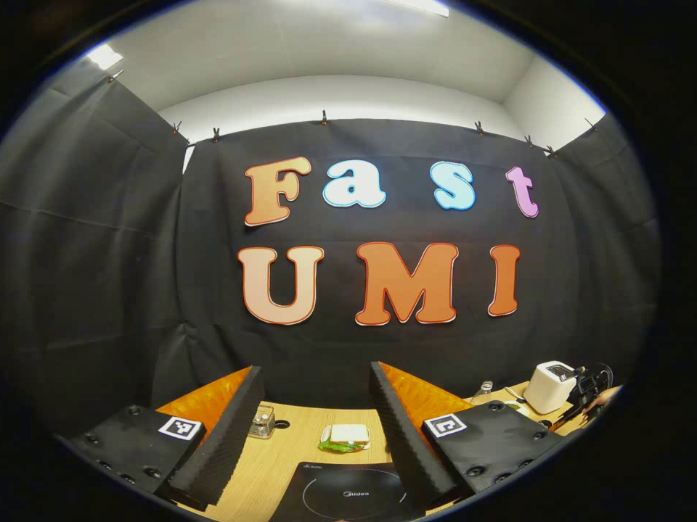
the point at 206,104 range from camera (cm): 130.5
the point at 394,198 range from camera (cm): 69.6
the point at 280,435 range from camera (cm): 46.1
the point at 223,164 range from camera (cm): 72.3
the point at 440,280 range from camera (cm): 67.7
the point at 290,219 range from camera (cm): 69.7
